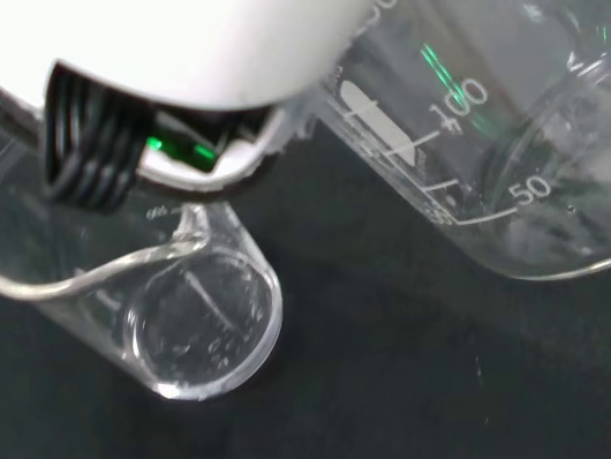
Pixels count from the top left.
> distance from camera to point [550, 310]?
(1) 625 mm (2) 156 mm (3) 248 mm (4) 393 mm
3
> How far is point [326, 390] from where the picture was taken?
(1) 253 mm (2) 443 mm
1
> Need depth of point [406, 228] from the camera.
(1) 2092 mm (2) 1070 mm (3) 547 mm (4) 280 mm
4
